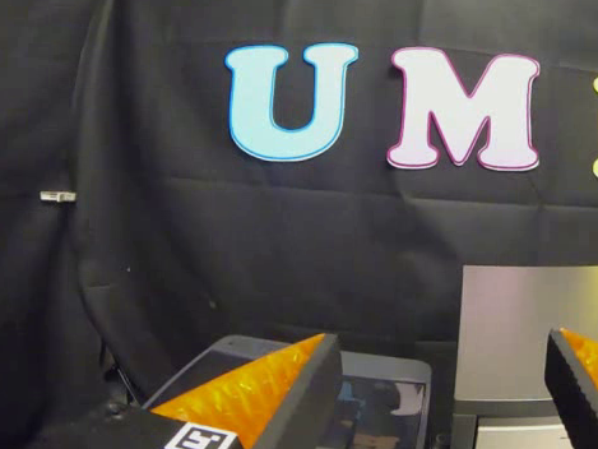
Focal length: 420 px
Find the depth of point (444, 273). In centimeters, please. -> Depth: 90.5 cm.
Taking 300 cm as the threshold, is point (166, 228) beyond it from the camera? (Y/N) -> N
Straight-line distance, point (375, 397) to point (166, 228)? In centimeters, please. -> Roughly 73.6 cm.
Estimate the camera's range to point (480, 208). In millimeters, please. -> The depth is 871 mm.
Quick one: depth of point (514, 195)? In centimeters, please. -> It's about 84.8 cm away.
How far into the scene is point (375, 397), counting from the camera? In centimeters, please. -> Its depth is about 53.4 cm.
